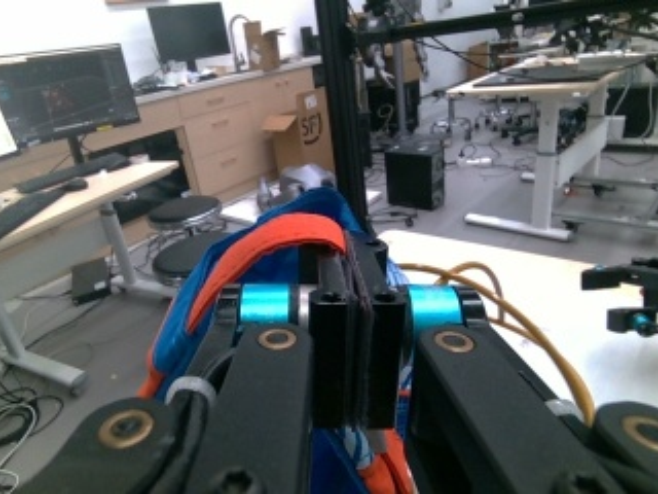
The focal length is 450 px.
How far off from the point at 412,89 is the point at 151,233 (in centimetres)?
258.2

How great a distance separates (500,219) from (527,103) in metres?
2.564

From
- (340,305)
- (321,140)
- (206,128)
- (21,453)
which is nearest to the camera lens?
(340,305)

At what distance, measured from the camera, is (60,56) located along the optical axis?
5.359 feet

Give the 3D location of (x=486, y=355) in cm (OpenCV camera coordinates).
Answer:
(2.4, 1.6, 7.0)

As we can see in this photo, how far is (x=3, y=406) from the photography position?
1458 mm

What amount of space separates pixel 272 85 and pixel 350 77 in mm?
1994

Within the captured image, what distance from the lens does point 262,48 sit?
3.258m

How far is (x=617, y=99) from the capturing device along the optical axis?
3.017m

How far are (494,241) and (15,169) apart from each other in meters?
2.363

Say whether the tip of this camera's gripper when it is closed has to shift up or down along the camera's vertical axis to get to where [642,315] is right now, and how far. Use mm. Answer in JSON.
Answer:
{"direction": "down", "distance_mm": 59}

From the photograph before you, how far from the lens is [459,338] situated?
0.075m

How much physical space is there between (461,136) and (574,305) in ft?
11.754

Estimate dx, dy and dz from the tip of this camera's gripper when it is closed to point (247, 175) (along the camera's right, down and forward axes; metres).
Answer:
(-0.613, -0.538, 3.192)

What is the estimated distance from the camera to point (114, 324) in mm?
1882

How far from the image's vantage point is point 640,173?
2.661 metres

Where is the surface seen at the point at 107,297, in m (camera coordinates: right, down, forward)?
(-1.082, 0.246, 2.103)

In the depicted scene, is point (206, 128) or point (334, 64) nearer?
point (334, 64)

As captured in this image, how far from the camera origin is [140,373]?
1563mm

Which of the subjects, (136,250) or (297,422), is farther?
(136,250)

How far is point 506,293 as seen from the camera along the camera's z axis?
26.40 inches

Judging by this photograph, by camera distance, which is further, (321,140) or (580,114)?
(321,140)

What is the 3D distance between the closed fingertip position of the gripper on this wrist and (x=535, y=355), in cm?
51.1

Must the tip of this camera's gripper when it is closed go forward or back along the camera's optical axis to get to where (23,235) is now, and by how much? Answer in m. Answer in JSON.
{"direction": "forward", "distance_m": 1.114}

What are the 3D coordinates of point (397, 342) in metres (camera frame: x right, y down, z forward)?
(0.013, 0.018, 0.085)

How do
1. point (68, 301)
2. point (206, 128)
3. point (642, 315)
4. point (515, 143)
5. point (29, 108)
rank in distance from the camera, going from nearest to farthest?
point (642, 315) < point (29, 108) < point (68, 301) < point (206, 128) < point (515, 143)

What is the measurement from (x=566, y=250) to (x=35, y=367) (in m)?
2.201
